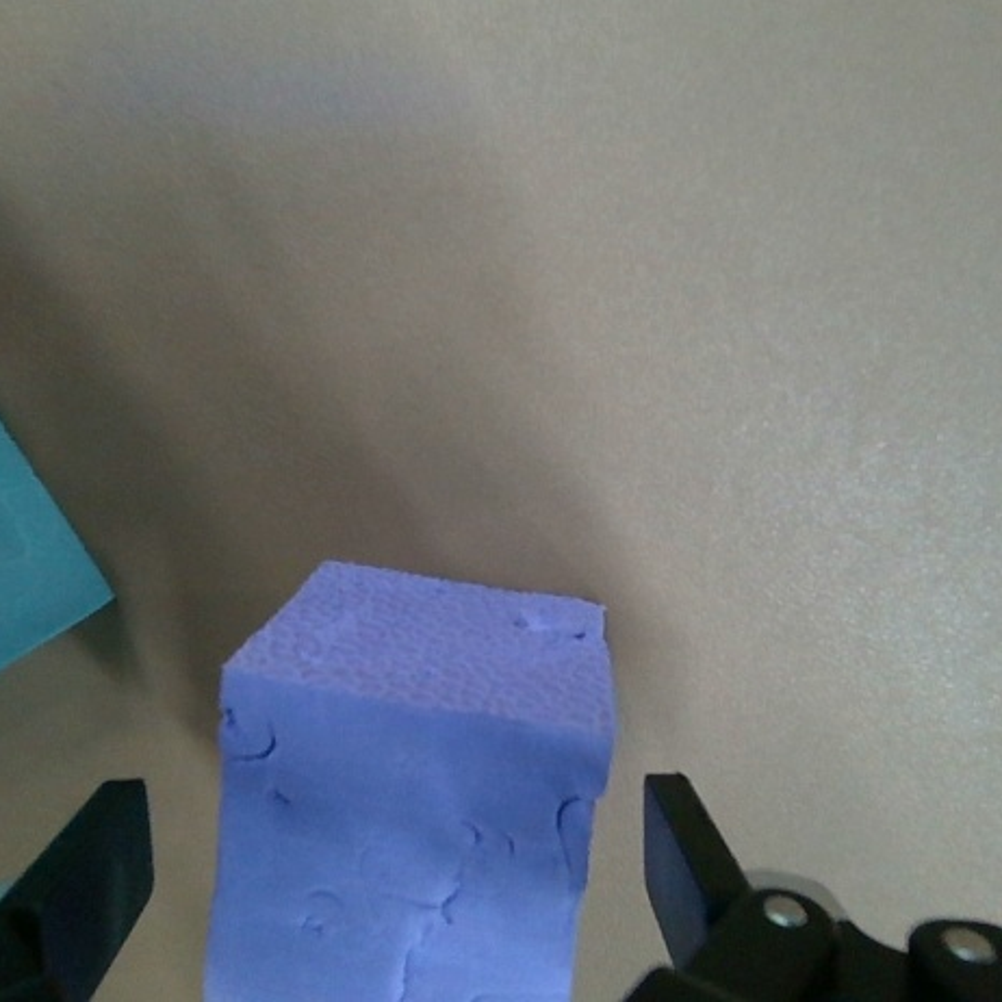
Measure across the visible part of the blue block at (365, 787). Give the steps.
Actual size ~ 5.7 cm
Edges: (223, 779), (596, 800)
Size in the image = sqrt((596 - 223)**2 + (800 - 779)**2) = 374 px
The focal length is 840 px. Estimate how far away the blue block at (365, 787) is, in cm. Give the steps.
Distance from the camera = focal length * actual size / size in the image = 840 * 5.7 / 374 = 12.8 cm
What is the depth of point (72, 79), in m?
0.172
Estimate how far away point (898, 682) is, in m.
0.172
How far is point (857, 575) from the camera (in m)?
0.169
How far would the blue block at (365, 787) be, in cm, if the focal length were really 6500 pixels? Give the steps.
Distance from the camera = focal length * actual size / size in the image = 6500 * 5.7 / 374 = 99.1 cm
